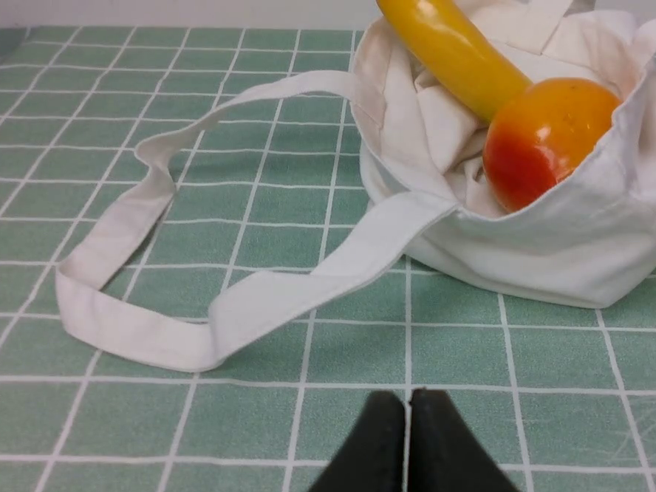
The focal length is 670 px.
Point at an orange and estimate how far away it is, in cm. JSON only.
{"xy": [550, 124], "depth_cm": 32.2}
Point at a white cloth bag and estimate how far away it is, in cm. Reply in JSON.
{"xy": [570, 252], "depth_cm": 29.8}
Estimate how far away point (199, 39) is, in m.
0.566
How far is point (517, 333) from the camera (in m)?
0.318
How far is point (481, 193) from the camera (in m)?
0.370
